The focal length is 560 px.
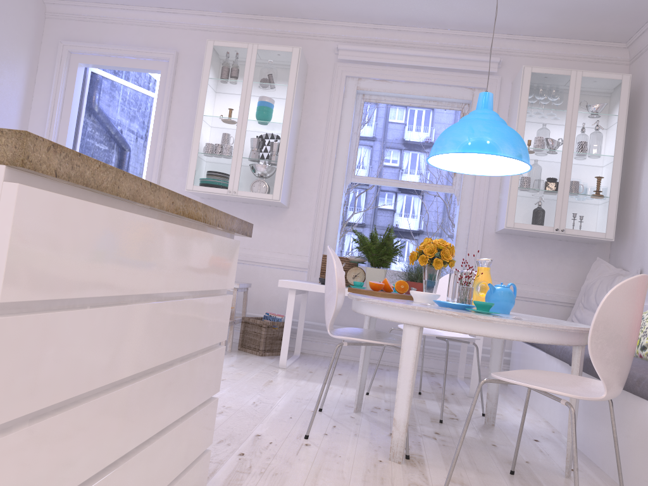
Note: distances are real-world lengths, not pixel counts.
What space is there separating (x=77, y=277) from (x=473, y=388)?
3.38m

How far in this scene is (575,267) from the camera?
4.69m

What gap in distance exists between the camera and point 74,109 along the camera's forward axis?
213 inches

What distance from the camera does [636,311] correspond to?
176cm

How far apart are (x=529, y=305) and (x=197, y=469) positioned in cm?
377

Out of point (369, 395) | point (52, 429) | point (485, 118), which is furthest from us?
point (369, 395)

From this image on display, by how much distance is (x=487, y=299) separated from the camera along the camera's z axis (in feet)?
8.83

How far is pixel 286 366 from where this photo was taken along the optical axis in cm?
402

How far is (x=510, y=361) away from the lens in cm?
448

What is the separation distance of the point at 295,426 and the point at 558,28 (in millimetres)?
3865

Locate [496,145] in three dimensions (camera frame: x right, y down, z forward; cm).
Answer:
(88, -50, 285)

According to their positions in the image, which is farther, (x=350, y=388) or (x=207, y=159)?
(x=207, y=159)

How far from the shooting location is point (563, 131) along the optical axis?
4.39 m

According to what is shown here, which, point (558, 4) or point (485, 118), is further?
point (558, 4)

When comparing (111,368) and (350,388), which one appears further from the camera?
(350,388)

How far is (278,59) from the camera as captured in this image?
468 centimetres

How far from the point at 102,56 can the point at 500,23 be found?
3636 mm

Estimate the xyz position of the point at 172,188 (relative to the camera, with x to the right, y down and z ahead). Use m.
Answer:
(-1.39, -0.50, 5.13)

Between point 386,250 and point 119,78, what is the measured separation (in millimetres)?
3568

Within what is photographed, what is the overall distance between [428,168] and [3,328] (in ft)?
15.1

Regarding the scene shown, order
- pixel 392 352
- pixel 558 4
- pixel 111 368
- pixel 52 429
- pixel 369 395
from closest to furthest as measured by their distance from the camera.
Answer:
pixel 52 429 → pixel 111 368 → pixel 369 395 → pixel 558 4 → pixel 392 352

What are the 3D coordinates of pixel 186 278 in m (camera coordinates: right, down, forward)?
(-0.32, 0.08, 1.29)

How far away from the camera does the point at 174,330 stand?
1256 mm
